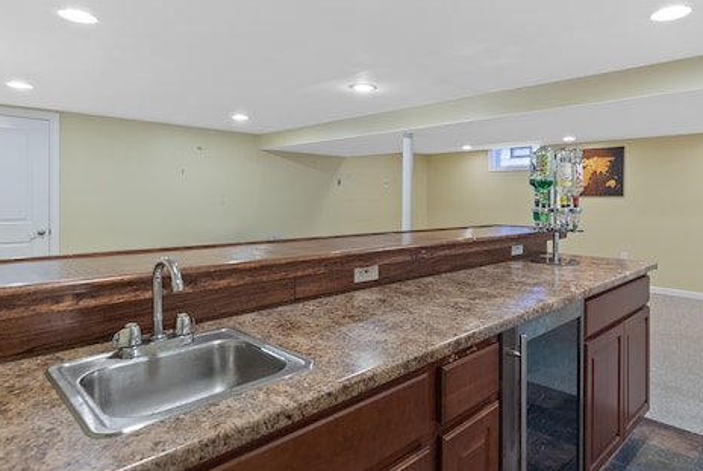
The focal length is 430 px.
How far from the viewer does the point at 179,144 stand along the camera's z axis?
5579mm

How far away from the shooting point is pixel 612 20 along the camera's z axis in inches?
80.4

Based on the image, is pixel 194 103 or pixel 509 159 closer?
pixel 194 103

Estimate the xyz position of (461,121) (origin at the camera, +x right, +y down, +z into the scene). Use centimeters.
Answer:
(104, -107, 395)

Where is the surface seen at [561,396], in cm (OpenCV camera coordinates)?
(78, 59, 160)

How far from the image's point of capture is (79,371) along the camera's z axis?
1025 millimetres

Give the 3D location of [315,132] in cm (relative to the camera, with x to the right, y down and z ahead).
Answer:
(-43, -131, 544)

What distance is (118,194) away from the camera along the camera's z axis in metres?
5.15

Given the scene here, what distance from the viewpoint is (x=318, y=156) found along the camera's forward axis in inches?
276

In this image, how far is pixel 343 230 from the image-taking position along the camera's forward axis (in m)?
7.50

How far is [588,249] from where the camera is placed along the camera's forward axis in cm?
604

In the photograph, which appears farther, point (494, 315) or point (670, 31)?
point (670, 31)

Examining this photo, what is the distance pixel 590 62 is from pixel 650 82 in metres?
0.46

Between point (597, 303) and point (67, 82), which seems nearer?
point (597, 303)

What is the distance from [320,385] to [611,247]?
20.1 feet

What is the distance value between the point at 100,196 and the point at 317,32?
3.78 m

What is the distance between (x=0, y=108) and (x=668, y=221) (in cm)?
759

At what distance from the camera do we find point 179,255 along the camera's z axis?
5.28 feet

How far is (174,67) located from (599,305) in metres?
3.00

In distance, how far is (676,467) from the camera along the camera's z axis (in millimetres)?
2099

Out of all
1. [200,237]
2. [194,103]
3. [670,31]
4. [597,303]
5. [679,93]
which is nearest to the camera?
[597,303]

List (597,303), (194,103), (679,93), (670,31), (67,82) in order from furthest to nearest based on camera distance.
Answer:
(194,103) > (67,82) > (679,93) > (670,31) > (597,303)

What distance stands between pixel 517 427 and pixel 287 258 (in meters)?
0.93
